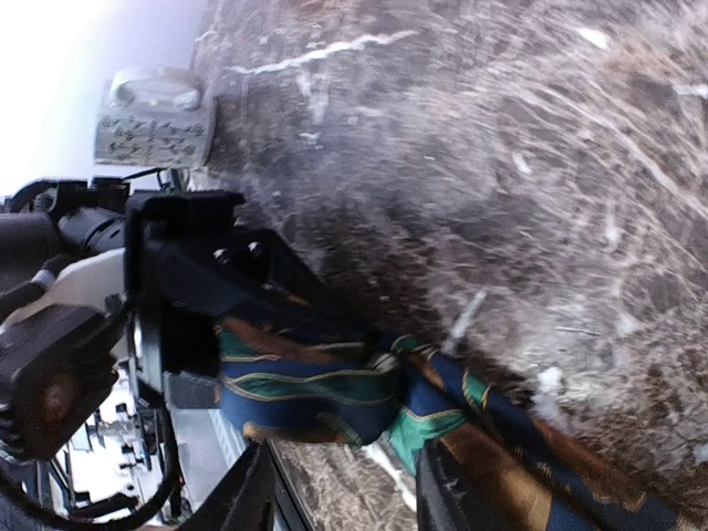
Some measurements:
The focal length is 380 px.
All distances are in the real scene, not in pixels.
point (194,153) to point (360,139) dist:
25.6 cm
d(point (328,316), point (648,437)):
10.5 cm
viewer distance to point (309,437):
11.3 cm
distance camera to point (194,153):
34.6 cm
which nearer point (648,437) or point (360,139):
Point (648,437)
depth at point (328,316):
13.2 cm
